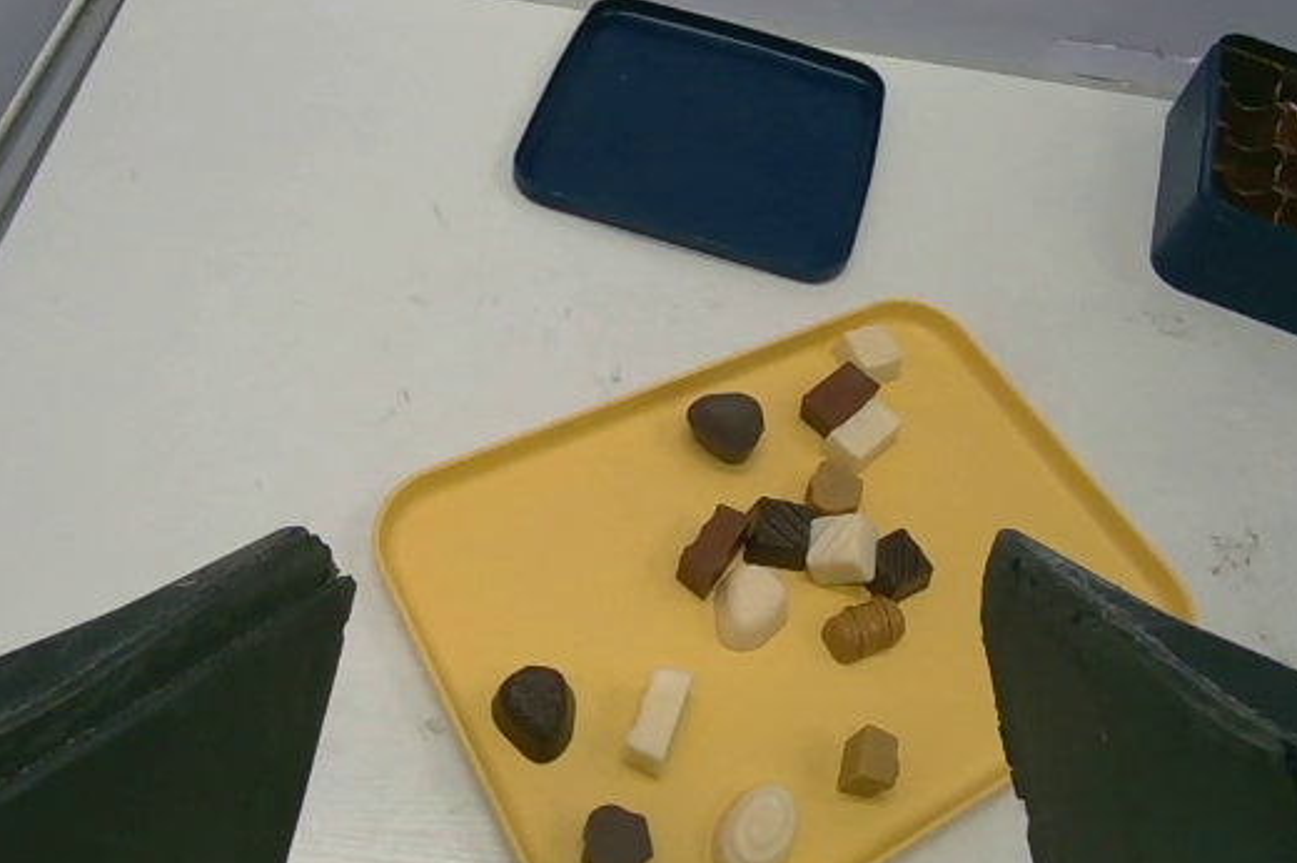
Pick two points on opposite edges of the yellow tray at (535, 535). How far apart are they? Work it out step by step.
Real size: about 22.2 cm
Opposite edges: (684, 378), (907, 844)
Size in the image = sqrt((907 - 684)^2 + (844 - 378)^2) = 517 px
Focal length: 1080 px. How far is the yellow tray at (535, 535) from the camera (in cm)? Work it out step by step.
Depth = focal length * real size / size in the image = 1080 * 22.2 / 517 = 46.4 cm
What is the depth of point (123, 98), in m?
0.557
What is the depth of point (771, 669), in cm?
43.3
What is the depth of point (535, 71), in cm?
62.3
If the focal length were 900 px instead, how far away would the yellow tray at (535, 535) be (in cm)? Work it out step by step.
Depth = focal length * real size / size in the image = 900 * 22.2 / 517 = 38.6 cm
